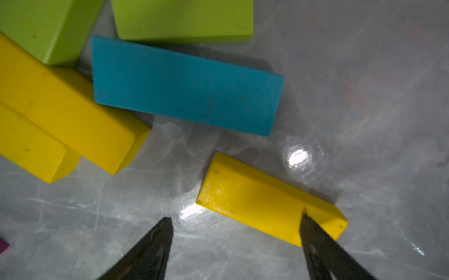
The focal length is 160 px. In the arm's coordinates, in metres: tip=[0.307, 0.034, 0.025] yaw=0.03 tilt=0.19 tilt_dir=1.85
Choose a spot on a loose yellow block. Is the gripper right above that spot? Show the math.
Loose yellow block: pixel (267, 206)
Where the gripper would land: (230, 223)
Offset right in the picture: about 0.021 m
Offset up in the picture: about 0.011 m
Picture right, in the arm's axes = (cos(yaw), sin(yaw)) = (cos(0.03), sin(0.03)) = (1.000, 0.030)
Picture up, in the arm's axes = (-sin(yaw), cos(yaw)) = (-0.030, 1.000)
Move = offset right * picture right + offset up * picture up = 0.021 * (1.000, 0.030) + 0.011 * (-0.030, 1.000) = (0.021, 0.012) m
New position = tip + move = (0.307, 0.034) + (0.021, 0.012) = (0.328, 0.046) m
Distance to move = sqrt(0.021^2 + 0.012^2) = 0.024 m
Lined up (within 0.02 m)? 0.024 >= 0.02, so no
